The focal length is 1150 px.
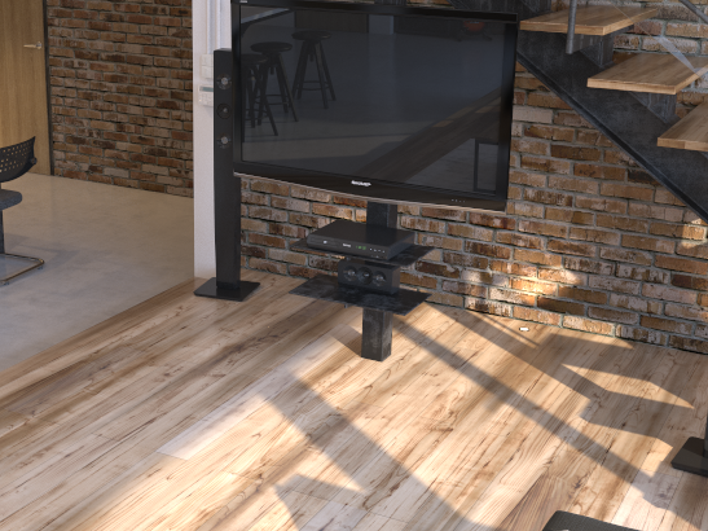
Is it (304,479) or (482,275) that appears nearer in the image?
(304,479)

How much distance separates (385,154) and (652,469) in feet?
5.03

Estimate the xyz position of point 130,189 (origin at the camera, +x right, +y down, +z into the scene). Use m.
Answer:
(-1.67, -0.56, 8.45)

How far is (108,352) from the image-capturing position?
4.92 m

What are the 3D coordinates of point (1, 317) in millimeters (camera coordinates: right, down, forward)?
(-1813, 270, 5832)

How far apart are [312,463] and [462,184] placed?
121cm

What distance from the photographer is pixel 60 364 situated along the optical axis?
4774mm

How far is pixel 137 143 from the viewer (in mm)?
8358

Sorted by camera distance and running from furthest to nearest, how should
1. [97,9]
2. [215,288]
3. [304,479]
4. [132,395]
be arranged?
[97,9] → [215,288] → [132,395] → [304,479]

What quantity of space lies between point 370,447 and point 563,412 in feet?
2.74

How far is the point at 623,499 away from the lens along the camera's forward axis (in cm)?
388

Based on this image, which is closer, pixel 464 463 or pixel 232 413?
pixel 464 463

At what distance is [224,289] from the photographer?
5.71 meters

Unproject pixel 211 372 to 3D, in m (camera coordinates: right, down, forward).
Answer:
(-0.59, 0.44, 4.76)

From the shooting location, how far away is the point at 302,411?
14.5ft

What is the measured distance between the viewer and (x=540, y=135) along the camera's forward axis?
521cm

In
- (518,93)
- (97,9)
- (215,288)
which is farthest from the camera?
(97,9)

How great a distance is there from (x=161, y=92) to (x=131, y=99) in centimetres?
27

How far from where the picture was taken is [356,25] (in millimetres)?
4404

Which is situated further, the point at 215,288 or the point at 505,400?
the point at 215,288

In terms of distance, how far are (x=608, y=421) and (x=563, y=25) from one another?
1.51 m

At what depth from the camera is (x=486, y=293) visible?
5525 mm

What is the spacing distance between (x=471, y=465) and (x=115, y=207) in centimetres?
454
